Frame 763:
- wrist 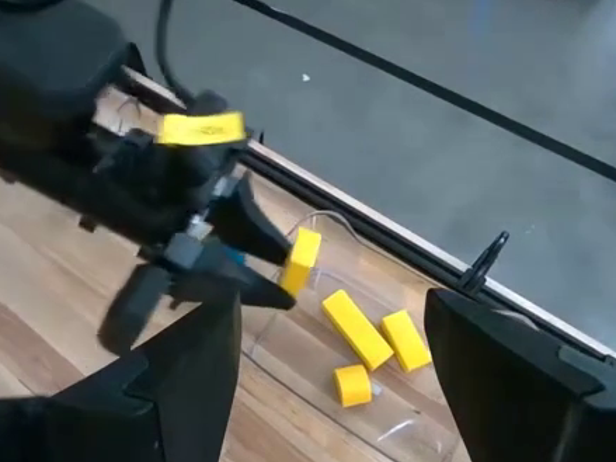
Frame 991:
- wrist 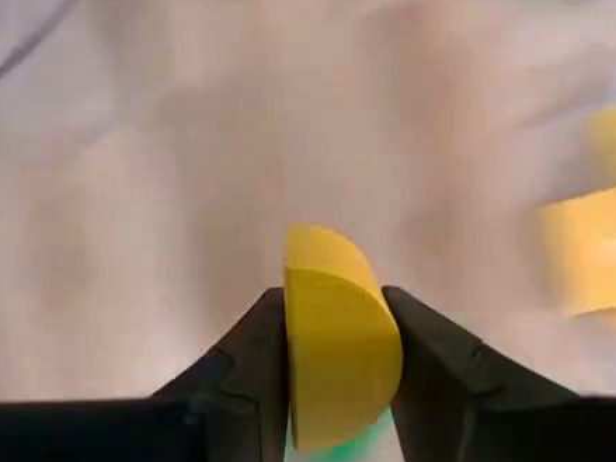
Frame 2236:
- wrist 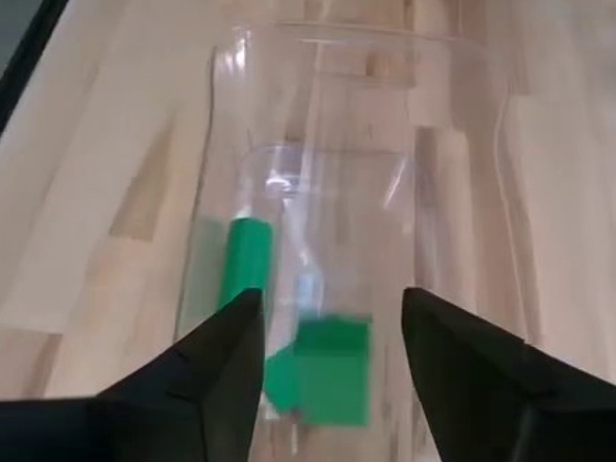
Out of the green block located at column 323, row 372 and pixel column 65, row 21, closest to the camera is the green block located at column 323, row 372.
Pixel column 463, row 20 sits 443 mm from the camera.
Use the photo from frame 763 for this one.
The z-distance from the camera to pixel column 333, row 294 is 522 mm.
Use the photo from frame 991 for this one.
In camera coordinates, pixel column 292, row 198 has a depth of 240 mm.
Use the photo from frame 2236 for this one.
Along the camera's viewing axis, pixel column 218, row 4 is 426 mm out.
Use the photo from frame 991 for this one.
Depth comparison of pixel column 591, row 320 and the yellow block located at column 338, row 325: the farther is pixel column 591, row 320.
